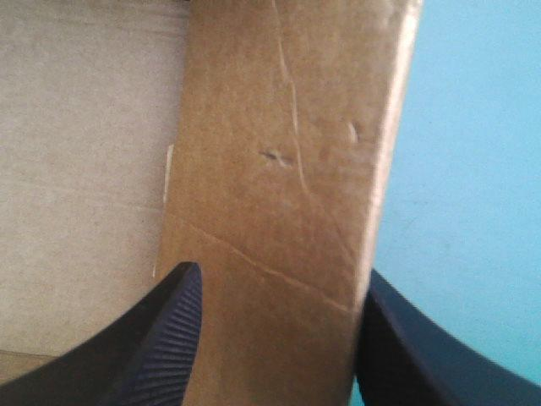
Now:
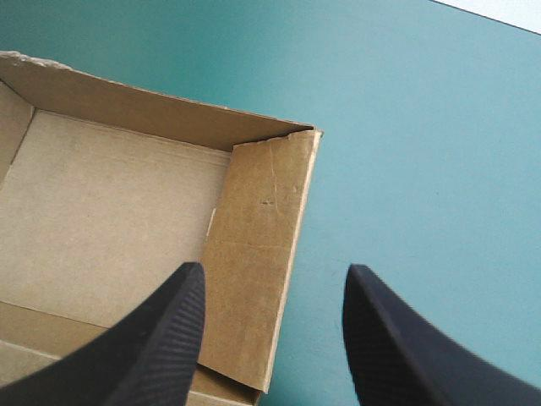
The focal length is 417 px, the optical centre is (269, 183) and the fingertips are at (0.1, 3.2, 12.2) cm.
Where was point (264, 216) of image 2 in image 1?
[271, 193]
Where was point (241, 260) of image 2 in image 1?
[230, 286]
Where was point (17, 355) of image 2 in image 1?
out of view
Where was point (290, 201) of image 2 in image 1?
[340, 169]
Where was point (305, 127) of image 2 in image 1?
out of view
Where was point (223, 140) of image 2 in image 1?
out of view
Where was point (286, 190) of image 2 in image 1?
[327, 132]
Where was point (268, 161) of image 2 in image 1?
[271, 38]
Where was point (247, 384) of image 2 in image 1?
out of view
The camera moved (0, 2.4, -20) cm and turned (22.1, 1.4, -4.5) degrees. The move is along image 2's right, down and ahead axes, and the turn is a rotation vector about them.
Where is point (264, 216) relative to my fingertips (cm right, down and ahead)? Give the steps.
Match in image 1: (271, 193)
Lens distortion: small
Corrected for the turn = (271, 193) rotated by (-22.1, -1.4, 4.5) degrees = (253, 364)
Disparity in y = 364 - 216 = 148 px
Pixels from centre = 364 - 183 = 181 px
Depth = (focal length × move down - pixels from centre × move ahead) / disparity = (417 × 2.4 - 181 × (-20)) / 148 = (1000.8 - (-3620)) / 148 = 4620.8 / 148 = 31.2 cm
Right of the camera = (x - centre x) × depth / focal length = (264 - 269) × 31.2 / 417 = -0.4 cm
Down from the camera = (y - centre y) × depth / focal length = (216 - 183) × 31.2 / 417 = 2.5 cm
From the fingertips = (right, down, depth) - fingertips = (-0.4, 2.5, 31.2) - (0.1, 3.2, 12.2) = (-0.5, -0.7, 19.0) cm
Between the fingers? no
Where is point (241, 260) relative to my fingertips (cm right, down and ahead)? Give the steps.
Match in image 1: (230, 286)
Lens distortion: small
Corrected for the turn = (230, 286) rotated by (-22.1, -1.4, 4.5) degrees = (194, 481)
Disparity in y = 481 - 260 = 221 px
Pixels from centre = 481 - 183 = 298 px
Depth = (focal length × move down - pixels from centre × move ahead) / disparity = (417 × 2.4 - 298 × (-20)) / 221 = (1000.8 - (-5960)) / 221 = 6960.8 / 221 = 31.5 cm
Right of the camera = (x - centre x) × depth / focal length = (241 - 269) × 31.5 / 417 = -2.1 cm
Down from the camera = (y - centre y) × depth / focal length = (260 - 183) × 31.5 / 417 = 5.8 cm
From the fingertips = (right, down, depth) - fingertips = (-2.1, 5.8, 31.5) - (0.1, 3.2, 12.2) = (-2.2, 2.6, 19.3) cm
Between the fingers? no
